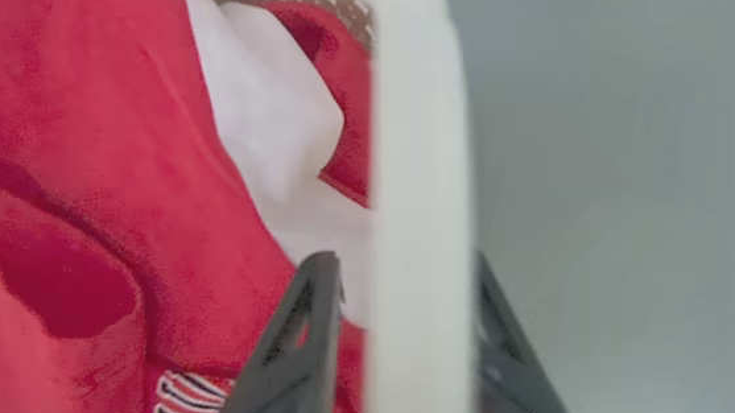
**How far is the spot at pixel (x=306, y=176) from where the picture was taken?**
0.155 m.

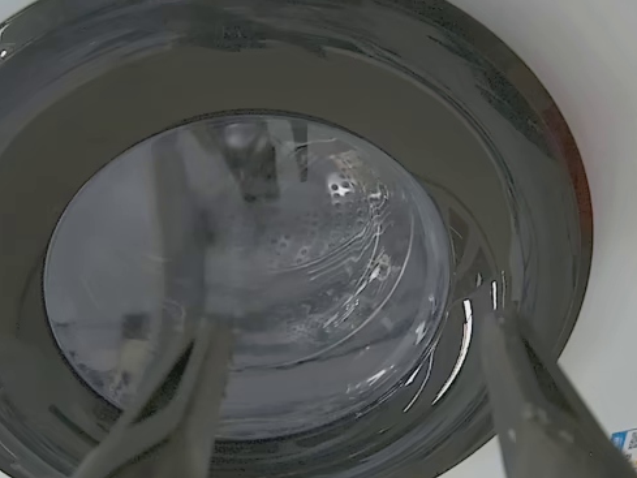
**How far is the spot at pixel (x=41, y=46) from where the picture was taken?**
0.326 m.

